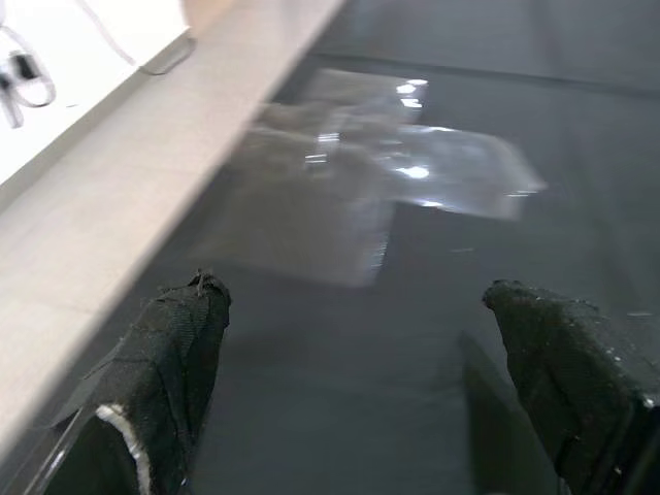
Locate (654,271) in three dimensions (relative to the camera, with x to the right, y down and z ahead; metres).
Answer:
(0.119, 0.008, 0.151)

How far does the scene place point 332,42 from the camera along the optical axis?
312 millimetres

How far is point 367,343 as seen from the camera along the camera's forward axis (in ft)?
0.425

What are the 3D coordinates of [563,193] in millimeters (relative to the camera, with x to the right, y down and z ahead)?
(103, -26, 183)

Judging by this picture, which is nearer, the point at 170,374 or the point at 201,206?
the point at 170,374

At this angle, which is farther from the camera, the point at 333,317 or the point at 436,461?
the point at 333,317

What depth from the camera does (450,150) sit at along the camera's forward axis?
0.678ft

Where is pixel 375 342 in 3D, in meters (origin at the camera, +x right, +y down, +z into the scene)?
(0.014, 0.029, 0.130)

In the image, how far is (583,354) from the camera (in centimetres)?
6.9

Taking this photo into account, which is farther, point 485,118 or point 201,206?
point 485,118

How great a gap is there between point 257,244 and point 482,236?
0.292 feet

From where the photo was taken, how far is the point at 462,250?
15.9 cm

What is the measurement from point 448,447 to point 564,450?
3.9 cm

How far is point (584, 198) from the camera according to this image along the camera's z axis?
0.590ft

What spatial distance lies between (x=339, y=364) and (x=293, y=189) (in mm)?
91

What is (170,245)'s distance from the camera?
16.6cm

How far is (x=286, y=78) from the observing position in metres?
0.271

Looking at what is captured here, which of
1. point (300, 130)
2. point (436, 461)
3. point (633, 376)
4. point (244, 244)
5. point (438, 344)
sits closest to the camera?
point (633, 376)

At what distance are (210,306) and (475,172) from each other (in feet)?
0.489

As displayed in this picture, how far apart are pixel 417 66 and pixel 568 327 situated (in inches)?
9.76

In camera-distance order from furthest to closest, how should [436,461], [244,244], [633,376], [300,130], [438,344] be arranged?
[300,130]
[244,244]
[438,344]
[436,461]
[633,376]

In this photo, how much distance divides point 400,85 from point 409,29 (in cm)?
9.7

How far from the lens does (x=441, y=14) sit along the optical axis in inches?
13.49
